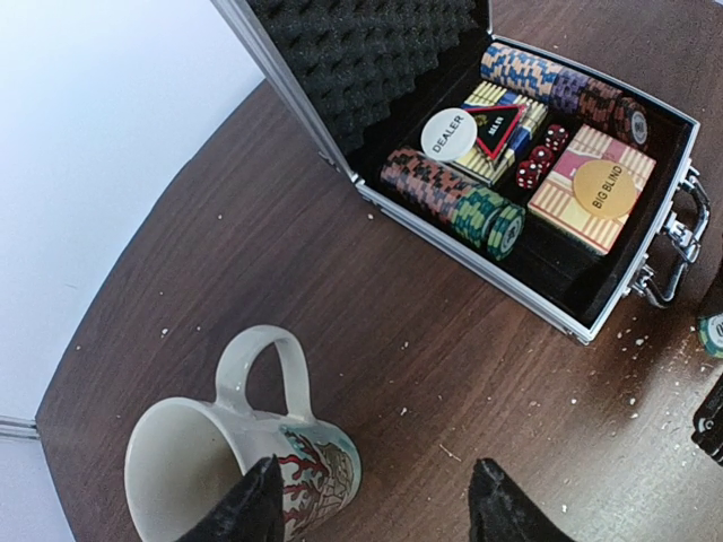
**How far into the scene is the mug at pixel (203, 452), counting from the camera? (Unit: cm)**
~19.8 cm

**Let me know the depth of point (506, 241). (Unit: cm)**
~24.1 cm

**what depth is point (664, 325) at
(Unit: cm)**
~20.6 cm

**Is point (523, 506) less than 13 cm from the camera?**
yes

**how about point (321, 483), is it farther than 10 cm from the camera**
yes

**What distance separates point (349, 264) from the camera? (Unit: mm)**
~310 mm

